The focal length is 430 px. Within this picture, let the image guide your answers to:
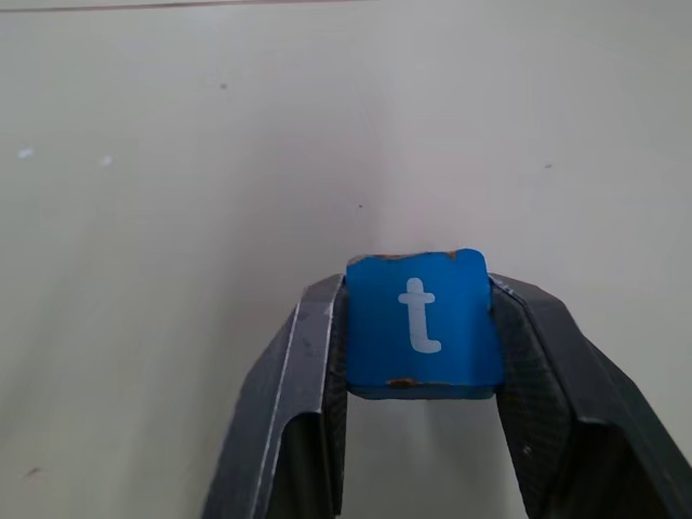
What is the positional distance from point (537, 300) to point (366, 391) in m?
0.038

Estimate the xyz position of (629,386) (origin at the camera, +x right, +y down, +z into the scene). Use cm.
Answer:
(4.2, 1.9, 6.1)

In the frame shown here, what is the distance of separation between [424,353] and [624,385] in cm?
3.6

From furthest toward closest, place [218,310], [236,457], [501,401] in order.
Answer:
[218,310], [501,401], [236,457]

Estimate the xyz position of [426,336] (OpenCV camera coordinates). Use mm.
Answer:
(18, 16, 89)

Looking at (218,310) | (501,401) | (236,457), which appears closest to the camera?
(236,457)

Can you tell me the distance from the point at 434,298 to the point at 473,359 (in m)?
0.015

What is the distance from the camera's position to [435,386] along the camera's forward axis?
0.278ft

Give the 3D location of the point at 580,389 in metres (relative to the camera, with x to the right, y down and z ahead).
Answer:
(0.034, 0.019, 0.060)

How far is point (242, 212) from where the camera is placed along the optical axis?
14.0cm

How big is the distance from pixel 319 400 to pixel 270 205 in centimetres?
9.0

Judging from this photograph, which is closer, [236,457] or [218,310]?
[236,457]

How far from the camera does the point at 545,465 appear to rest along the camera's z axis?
0.065 m

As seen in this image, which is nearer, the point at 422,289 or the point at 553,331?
the point at 553,331

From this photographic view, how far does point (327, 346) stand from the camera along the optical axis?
70 millimetres

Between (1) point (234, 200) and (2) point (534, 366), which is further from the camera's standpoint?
(1) point (234, 200)

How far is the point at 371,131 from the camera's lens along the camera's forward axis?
15.5 cm

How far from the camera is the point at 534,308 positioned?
7.5 cm

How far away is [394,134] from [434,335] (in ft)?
0.292

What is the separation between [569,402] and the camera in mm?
59

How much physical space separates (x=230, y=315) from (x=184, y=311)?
1.4cm

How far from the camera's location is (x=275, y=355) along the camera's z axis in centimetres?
6.9

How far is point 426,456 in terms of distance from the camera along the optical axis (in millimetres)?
96
